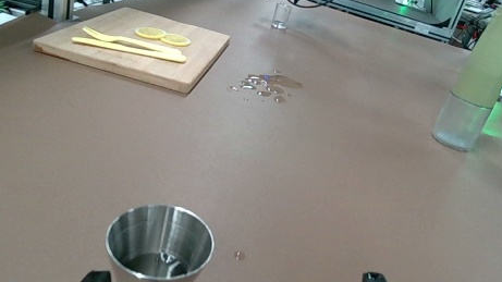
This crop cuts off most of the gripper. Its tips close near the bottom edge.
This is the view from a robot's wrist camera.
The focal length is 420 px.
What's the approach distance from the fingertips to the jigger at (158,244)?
The jigger at (158,244) is 41 millimeters ahead.
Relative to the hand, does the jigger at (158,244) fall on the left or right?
Going by the photo, left.
